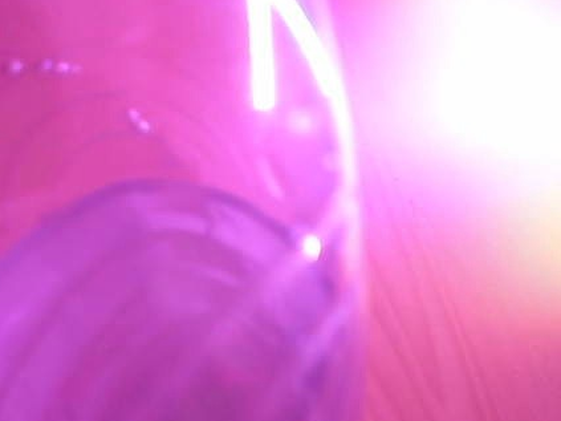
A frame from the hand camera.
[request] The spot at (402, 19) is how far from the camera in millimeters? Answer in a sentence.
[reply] It's roughly 375 millimeters from the lens.
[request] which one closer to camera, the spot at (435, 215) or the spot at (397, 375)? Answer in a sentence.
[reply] The spot at (397, 375) is closer.
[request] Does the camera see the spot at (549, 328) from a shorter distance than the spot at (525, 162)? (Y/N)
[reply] Y
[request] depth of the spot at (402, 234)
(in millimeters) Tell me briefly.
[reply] Around 298 millimeters.
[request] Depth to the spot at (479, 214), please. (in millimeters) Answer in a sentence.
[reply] I'd say 342 millimeters.
